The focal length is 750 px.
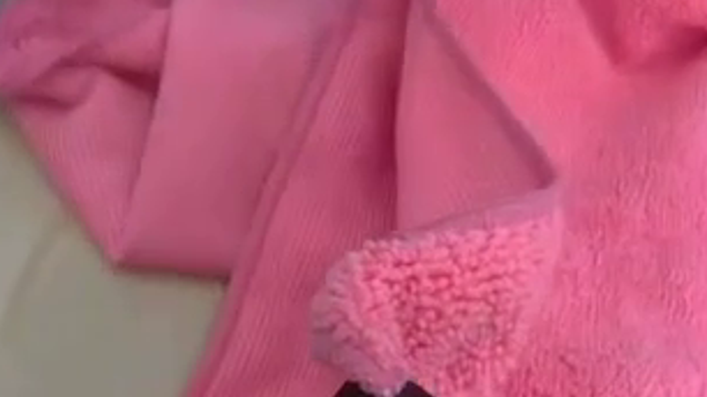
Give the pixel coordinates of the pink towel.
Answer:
(400, 333)

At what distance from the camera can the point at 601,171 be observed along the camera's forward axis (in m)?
0.20

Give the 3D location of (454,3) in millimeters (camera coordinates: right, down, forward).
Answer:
(29, -56, 226)

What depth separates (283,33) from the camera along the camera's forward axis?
0.25 meters

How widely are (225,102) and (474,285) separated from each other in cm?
12.5

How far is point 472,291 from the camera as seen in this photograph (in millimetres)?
130

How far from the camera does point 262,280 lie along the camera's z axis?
0.20 m

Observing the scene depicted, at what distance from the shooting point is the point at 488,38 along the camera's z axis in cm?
22.3

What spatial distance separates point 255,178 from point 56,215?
57mm

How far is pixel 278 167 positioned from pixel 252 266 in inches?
1.30

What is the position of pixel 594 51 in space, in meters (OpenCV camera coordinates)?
(0.071, -0.043, 0.232)

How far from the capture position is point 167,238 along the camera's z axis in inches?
8.16

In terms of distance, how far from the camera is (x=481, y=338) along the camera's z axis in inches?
5.19

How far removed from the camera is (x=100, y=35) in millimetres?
230

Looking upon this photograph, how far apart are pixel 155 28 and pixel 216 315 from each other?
9.1 cm
